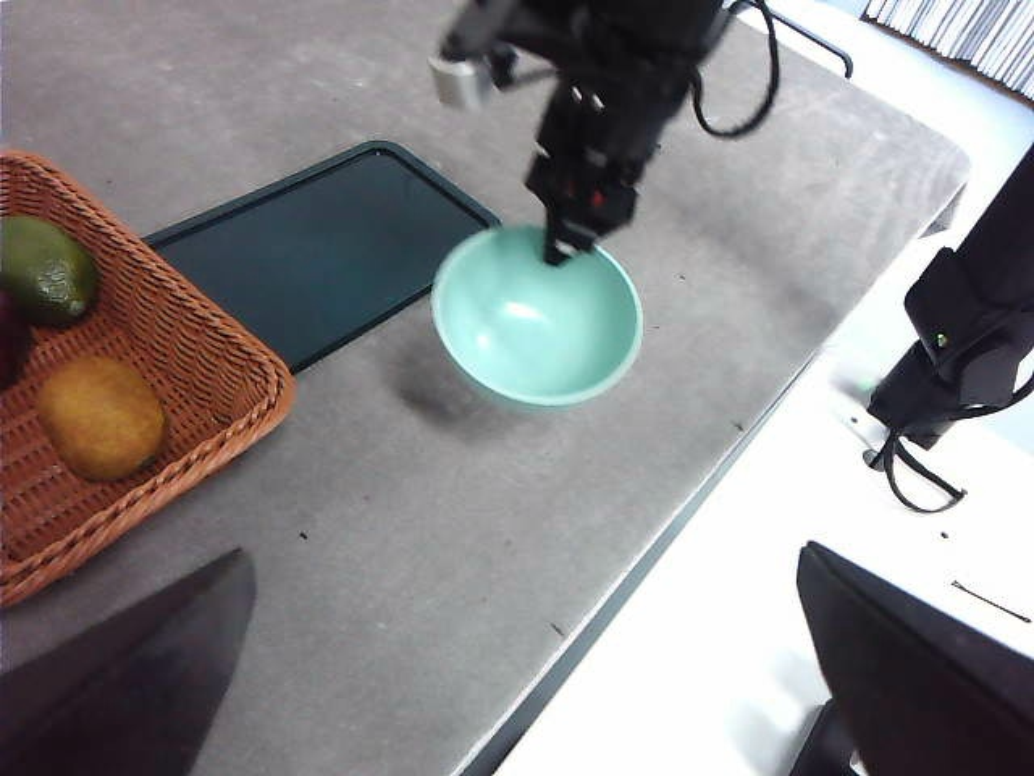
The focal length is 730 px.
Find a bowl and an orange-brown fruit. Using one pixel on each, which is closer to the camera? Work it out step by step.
Bowl: pixel (537, 316), depth ≈ 50.0 cm
Orange-brown fruit: pixel (102, 414), depth ≈ 39.4 cm
Depths: 39.4 < 50.0
Closer: orange-brown fruit
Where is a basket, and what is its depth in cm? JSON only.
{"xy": [212, 346], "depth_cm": 43.7}
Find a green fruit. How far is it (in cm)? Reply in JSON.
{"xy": [41, 267], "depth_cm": 43.9}
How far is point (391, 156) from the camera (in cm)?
66.2
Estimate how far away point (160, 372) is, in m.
0.469
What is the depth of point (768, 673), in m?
0.436
